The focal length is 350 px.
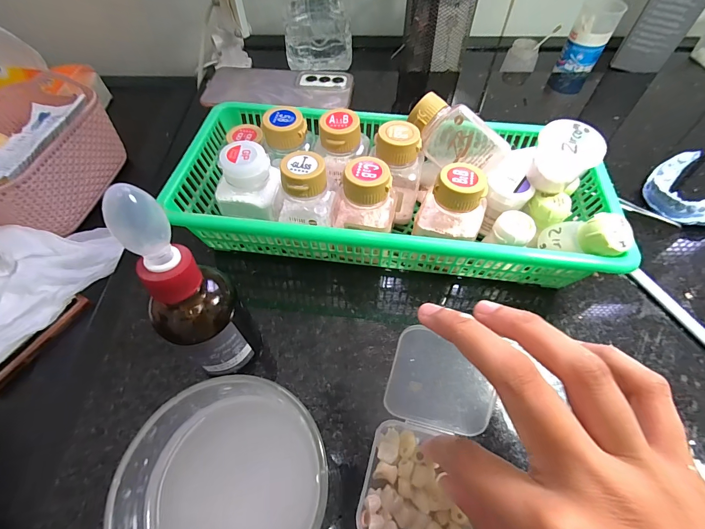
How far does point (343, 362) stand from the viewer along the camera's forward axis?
0.738ft

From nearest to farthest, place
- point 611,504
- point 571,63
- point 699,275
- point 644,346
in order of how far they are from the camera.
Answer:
1. point 611,504
2. point 644,346
3. point 699,275
4. point 571,63

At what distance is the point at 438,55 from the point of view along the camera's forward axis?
41.5 cm

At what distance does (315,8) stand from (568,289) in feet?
1.429

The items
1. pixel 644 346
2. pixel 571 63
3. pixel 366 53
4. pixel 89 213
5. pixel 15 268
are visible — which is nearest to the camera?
pixel 644 346

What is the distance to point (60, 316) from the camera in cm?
30.1

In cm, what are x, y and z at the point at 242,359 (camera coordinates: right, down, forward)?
(-6.6, 5.7, 20.8)

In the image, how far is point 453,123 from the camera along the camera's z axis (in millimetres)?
234

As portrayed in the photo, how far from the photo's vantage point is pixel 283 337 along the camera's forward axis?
0.768 feet

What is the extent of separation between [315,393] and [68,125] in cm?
34.6

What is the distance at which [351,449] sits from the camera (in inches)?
7.75

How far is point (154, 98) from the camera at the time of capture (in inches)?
19.74

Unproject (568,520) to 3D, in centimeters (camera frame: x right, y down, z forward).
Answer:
(6.6, 7.8, 10.6)

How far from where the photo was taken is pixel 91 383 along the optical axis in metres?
0.218

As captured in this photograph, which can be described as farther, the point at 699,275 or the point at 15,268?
the point at 15,268

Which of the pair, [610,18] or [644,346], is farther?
[610,18]

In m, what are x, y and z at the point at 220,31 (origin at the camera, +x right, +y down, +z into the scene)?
(-0.156, -0.276, 0.410)

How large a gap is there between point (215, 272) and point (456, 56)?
1.343 ft

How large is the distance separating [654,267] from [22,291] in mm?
511

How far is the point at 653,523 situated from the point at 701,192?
0.331 meters

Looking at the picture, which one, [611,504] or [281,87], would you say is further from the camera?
[281,87]

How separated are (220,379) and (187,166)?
0.584 feet

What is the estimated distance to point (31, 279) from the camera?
29.7 cm
